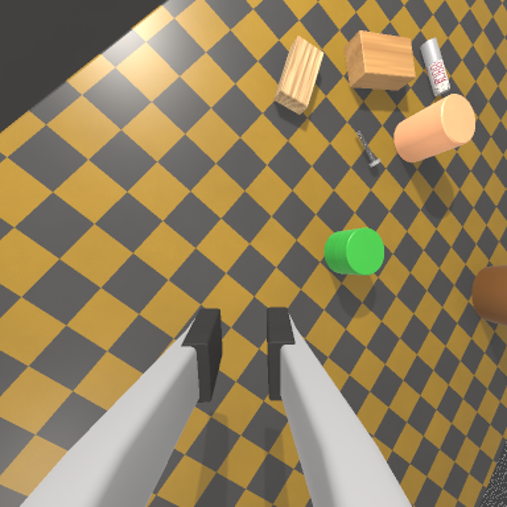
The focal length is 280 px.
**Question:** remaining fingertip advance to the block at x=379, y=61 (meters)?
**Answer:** Roughly 0.130 m.

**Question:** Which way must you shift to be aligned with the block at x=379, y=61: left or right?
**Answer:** Right.

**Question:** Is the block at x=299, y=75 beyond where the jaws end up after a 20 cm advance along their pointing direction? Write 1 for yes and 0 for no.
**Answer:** 0

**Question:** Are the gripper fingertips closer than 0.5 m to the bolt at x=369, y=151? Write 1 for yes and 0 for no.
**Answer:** 1

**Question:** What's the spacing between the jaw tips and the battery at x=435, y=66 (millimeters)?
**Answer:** Roughly 314 mm.

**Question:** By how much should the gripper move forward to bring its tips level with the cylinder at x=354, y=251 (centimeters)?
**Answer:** Roughly 7.2 cm.

